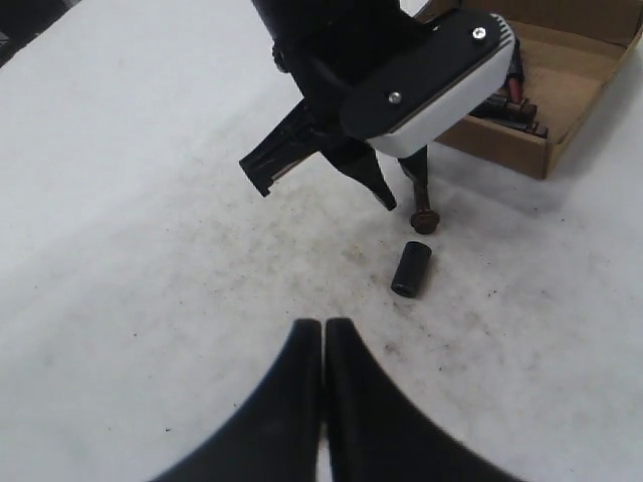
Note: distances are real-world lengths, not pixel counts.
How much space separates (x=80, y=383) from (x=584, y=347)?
13.20 inches

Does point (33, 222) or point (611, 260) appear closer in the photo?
point (611, 260)

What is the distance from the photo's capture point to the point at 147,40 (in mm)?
594

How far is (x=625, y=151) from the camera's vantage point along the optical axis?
0.341 meters

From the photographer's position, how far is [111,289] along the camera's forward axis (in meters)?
0.399

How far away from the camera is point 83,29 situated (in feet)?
2.147

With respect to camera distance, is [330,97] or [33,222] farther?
[33,222]

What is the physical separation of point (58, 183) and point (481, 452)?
1.459ft

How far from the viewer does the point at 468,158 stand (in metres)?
0.374

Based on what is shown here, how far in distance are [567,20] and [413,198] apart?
0.201 m

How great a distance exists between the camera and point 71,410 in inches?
13.75

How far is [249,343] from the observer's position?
339mm

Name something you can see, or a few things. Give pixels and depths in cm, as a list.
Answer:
- sleeve [411,267]: 32.0 cm
- cardboard box [502,151]: 34.5 cm

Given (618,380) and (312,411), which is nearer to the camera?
(312,411)

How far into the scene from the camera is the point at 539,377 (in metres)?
0.279

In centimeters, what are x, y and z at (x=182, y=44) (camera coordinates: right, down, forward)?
(-16.0, -19.9, 56.8)

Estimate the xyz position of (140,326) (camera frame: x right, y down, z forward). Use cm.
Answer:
(-13.7, 8.2, 37.2)

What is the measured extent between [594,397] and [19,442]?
0.372 m
